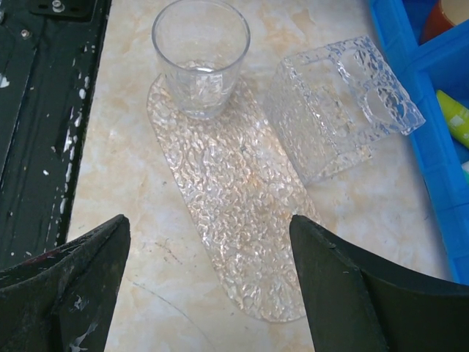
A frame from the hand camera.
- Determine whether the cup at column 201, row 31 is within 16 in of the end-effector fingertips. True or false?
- true
